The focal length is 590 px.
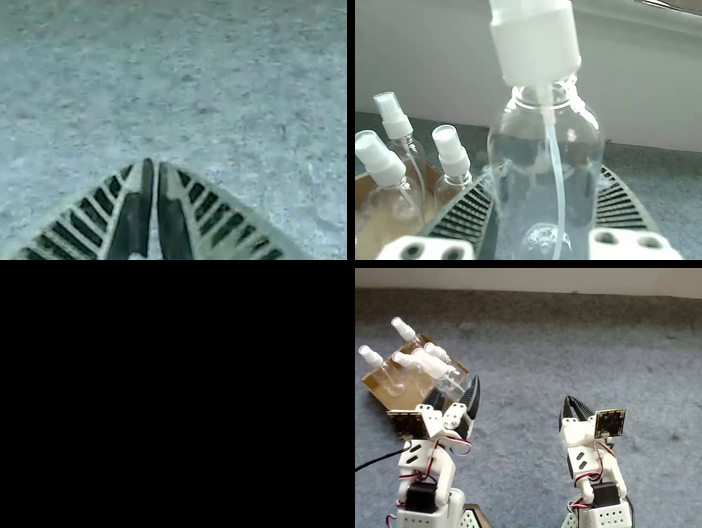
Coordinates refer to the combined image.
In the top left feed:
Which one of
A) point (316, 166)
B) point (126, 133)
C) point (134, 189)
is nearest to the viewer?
point (134, 189)

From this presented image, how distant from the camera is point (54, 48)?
35.0 cm

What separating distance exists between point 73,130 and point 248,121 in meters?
0.087

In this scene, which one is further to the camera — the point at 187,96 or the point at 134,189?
the point at 187,96

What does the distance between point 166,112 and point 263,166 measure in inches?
2.36

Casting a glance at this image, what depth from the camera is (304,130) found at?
277 mm

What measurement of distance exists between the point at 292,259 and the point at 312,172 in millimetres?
167

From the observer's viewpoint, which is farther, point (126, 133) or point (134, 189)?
point (126, 133)

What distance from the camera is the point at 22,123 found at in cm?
30.6

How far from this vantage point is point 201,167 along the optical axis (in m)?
0.270

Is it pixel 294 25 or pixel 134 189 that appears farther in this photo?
pixel 294 25

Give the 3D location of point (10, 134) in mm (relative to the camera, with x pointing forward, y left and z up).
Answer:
(302, 81, -2)

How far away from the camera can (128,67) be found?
1.073ft

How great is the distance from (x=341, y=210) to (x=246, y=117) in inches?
2.65

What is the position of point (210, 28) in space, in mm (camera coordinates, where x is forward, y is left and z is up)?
(343, -22, 60)

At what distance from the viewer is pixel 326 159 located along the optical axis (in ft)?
0.862

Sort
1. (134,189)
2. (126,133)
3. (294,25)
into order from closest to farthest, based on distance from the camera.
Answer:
1. (134,189)
2. (126,133)
3. (294,25)

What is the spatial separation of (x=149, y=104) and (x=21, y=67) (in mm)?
85

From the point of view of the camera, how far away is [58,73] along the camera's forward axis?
1.091 feet

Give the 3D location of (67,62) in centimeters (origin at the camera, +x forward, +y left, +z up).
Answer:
(33.8, 6.0, 3.9)

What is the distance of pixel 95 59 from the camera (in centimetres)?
33.6

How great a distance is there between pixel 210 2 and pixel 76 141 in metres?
0.131

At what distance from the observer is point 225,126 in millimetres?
285
